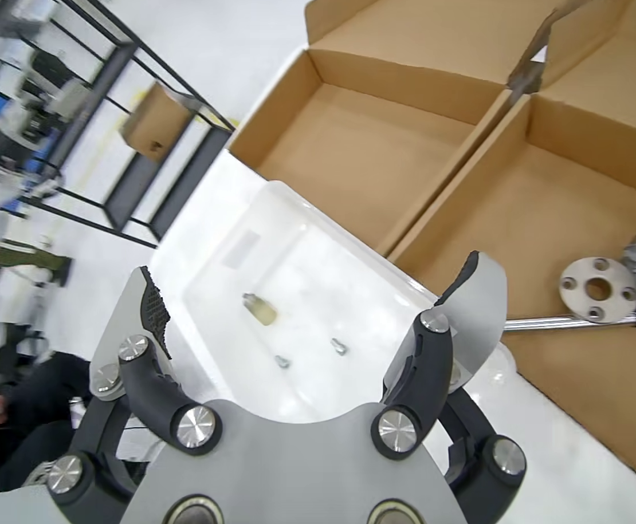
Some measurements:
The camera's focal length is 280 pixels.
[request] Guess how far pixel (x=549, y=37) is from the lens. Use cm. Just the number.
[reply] 22.7
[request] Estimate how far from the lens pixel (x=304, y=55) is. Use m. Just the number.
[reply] 0.424
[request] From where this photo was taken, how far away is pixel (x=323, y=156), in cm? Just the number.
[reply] 43.4
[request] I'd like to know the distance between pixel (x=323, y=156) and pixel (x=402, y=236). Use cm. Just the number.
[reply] 22.4
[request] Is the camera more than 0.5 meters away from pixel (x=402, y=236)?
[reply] No
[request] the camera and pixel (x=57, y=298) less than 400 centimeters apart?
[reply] Yes
